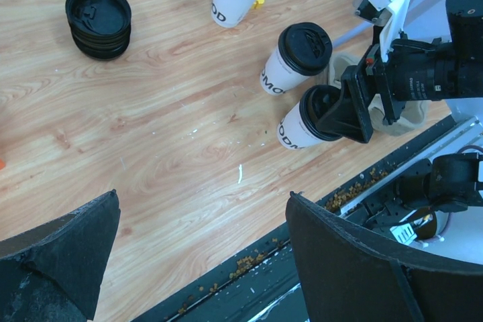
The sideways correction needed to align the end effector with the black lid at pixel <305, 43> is 6.2 inches to the right.
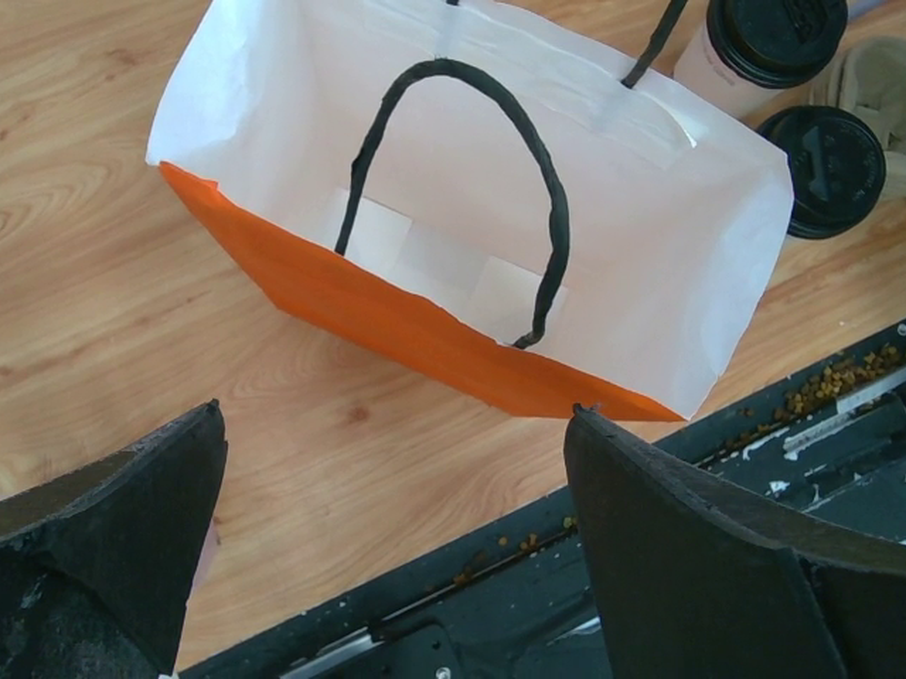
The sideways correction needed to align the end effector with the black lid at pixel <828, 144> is 10.8 inches to the right.
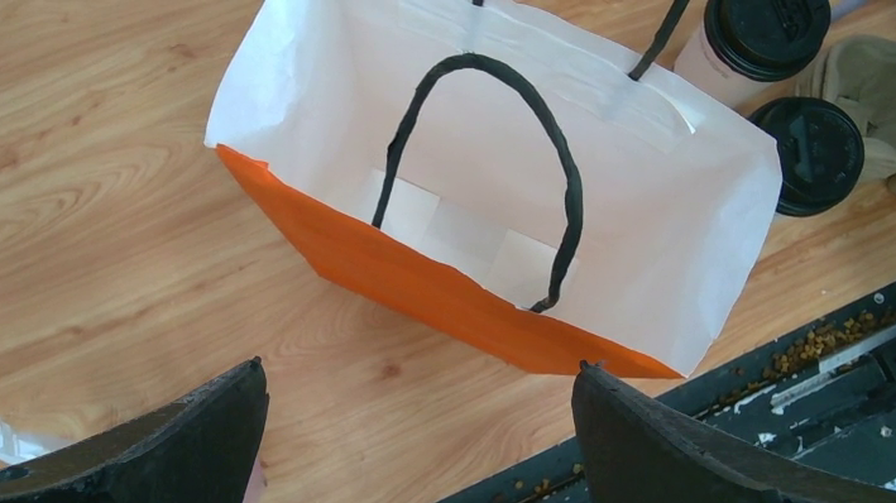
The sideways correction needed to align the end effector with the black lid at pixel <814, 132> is 11.0 inches to the right.
